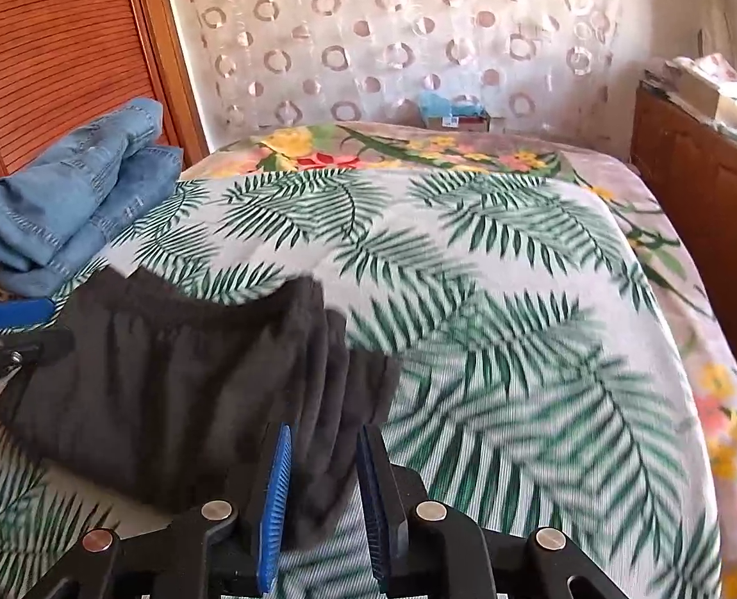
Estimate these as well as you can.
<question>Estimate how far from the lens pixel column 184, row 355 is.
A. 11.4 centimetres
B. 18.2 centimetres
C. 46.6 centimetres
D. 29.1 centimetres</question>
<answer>B.</answer>
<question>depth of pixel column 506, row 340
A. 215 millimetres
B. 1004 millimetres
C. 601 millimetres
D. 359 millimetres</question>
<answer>A.</answer>
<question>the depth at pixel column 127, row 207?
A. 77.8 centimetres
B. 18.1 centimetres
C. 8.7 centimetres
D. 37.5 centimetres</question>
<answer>D.</answer>
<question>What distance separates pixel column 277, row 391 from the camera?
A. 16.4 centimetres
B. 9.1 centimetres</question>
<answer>A.</answer>
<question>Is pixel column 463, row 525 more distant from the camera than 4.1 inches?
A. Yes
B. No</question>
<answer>B.</answer>
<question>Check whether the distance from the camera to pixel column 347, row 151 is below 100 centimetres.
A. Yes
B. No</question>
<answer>B.</answer>
